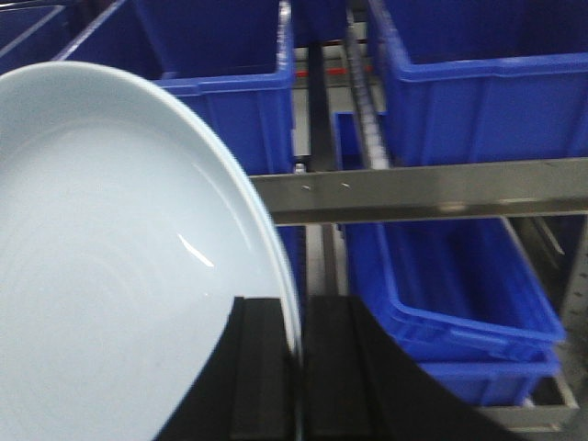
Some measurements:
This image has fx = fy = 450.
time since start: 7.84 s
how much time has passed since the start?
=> 7.84 seconds
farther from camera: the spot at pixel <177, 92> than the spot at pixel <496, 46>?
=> No.
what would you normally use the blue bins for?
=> they're normally used for storing and sorting items.
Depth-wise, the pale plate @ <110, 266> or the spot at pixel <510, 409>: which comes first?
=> The pale plate @ <110, 266>.
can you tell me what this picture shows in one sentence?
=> a smooth, round white dish is up close at the dark gripper, with blue plastic bins on a metal rack behind it.
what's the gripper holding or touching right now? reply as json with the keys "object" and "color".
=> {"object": "round plate-like dish", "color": "white"}
